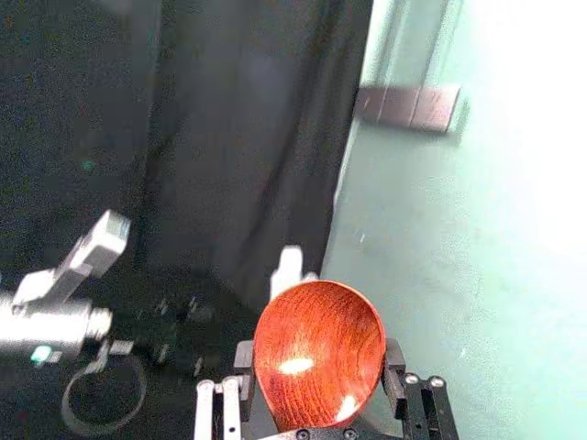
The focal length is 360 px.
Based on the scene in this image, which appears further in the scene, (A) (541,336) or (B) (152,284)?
(B) (152,284)

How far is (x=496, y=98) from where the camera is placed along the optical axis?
2.337 ft

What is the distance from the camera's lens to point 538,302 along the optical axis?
0.655 m

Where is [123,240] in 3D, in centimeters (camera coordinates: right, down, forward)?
(-15.4, 1.8, 32.6)

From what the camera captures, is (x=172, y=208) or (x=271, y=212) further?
(x=271, y=212)

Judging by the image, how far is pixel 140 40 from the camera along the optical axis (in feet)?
2.225

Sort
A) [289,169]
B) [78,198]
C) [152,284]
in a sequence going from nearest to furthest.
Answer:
[78,198] → [152,284] → [289,169]

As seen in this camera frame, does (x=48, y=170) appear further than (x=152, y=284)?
No

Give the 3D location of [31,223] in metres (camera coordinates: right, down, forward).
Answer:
(-0.513, 0.005, 0.703)

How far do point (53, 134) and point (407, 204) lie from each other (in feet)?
2.461

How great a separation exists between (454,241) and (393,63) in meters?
0.453

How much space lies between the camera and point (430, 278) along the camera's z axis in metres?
0.806

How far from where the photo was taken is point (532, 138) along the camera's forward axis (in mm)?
667

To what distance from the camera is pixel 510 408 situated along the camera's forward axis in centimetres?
68.4

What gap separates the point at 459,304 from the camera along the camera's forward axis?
76.0 centimetres

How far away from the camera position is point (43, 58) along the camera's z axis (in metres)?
0.623

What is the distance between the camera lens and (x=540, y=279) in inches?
25.73

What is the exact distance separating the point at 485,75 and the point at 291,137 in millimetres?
446

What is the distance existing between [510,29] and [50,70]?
0.859m

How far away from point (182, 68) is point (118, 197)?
0.302 m

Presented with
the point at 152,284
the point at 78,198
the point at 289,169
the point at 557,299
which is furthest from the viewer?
the point at 289,169

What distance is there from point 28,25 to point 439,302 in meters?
0.937

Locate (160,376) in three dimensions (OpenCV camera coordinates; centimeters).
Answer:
(-19.1, 22.4, 51.5)
